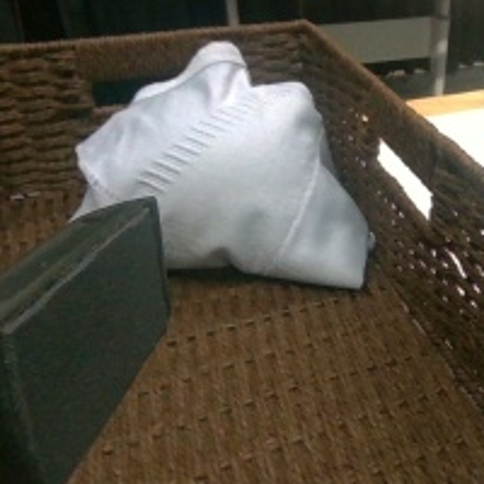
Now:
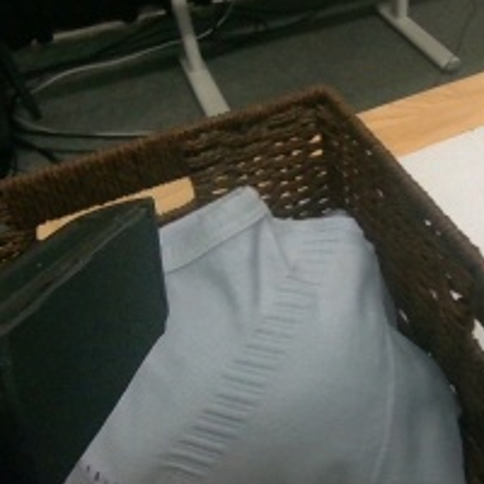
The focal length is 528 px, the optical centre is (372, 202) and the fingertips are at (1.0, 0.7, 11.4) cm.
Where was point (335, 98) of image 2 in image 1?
[314, 29]
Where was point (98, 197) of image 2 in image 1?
[136, 68]
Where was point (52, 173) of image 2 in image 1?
[109, 41]
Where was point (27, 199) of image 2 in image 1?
[90, 56]
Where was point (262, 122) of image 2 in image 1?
[258, 40]
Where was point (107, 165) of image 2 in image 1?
[146, 45]
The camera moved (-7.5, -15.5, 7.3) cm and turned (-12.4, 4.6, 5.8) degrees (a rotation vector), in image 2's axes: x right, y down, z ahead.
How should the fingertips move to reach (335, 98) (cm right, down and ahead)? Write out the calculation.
In image 1: (314, 29)
Lens distortion: small
With the camera's turn undone = (314, 29) rotated by (12.4, -4.6, -5.8) degrees = (237, -103)
Shift in y = -103 - 98 = -201 px
Pixels from centre = -103 - 202 = -305 px
Depth = (focal length * move down - pixels from centre * move ahead) / shift = (528 * (-15.5) - (-305) * 7.3) / (-201) = (-8184 - (-2226.5)) / (-201) = -5957.5 / (-201) = 29.6 cm
Right of the camera = (x - centre x) * depth / focal length = (335 - 372) * 29.6 / 528 = -2.1 cm
Down from the camera = (y - centre y) * depth / focal length = (98 - 202) * 29.6 / 528 = -5.8 cm
From the fingertips = (right, down, depth) - fingertips = (-2.1, -5.8, 29.6) - (1.0, 0.7, 11.4) = (-3.1, -6.5, 18.2) cm
Between the fingers? no
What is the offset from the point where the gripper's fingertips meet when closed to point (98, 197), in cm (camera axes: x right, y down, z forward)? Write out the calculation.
In image 1: (136, 68)
Lens distortion: small
With the camera's turn undone = (136, 68) rotated by (12.4, -4.6, -5.8) degrees = (41, -41)
Shift in y = -41 - 197 = -238 px
Pixels from centre = -41 - 202 = -243 px
Depth = (focal length * move down - pixels from centre * move ahead) / shift = (528 * (-15.5) - (-243) * 7.3) / (-238) = (-8184 - (-1773.9)) / (-238) = -6410.1 / (-238) = 26.9 cm
Right of the camera = (x - centre x) * depth / focal length = (98 - 372) * 26.9 / 528 = -14.0 cm
Down from the camera = (y - centre y) * depth / focal length = (197 - 202) * 26.9 / 528 = -0.3 cm
From the fingertips = (right, down, depth) - fingertips = (-14.0, -0.3, 26.9) - (1.0, 0.7, 11.4) = (-15.0, -1.0, 15.5) cm
Between the fingers? no
